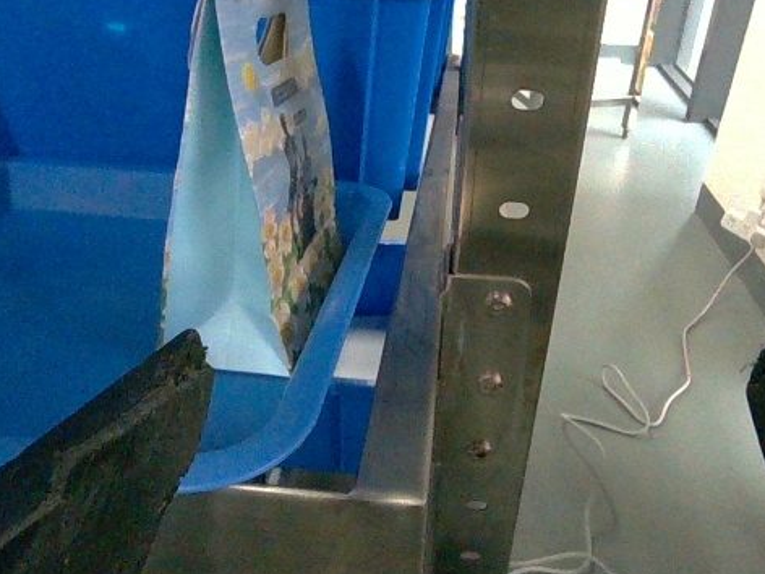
Q1. Compute the lateral displacement of the perforated steel post at (x=522, y=130) from the center of the fingertips. Give it in inches. Return JSON. Count left as positive.
A1. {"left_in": -1.1}

Q2. Which way is the bag at (x=256, y=177), left or right of the gripper jaws? Return JSON.
A2. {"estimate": "left"}

Q3. How far does the hand need to go straight ahead to be even with the bag at (x=256, y=177) (inches)? Return JSON.
A3. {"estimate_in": 5.4}

Q4. How far must the end effector move forward until its tips are level with the perforated steel post at (x=522, y=130) (inches)? Return JSON.
A4. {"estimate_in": 6.4}

